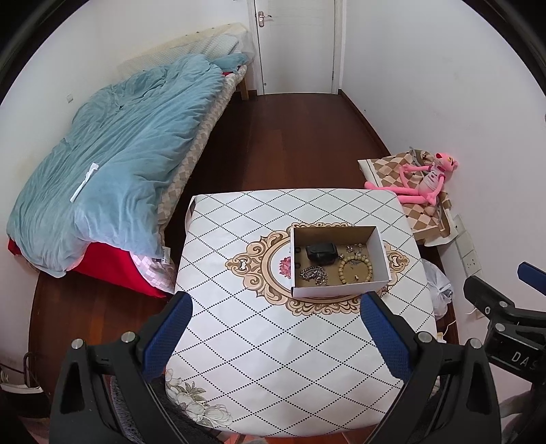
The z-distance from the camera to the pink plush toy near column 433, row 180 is 70cm.
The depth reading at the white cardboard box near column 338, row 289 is 36cm.
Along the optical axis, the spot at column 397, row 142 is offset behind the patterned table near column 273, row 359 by 76cm.
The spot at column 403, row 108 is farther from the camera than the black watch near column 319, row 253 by 53cm.
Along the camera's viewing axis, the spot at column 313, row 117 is 168cm out.
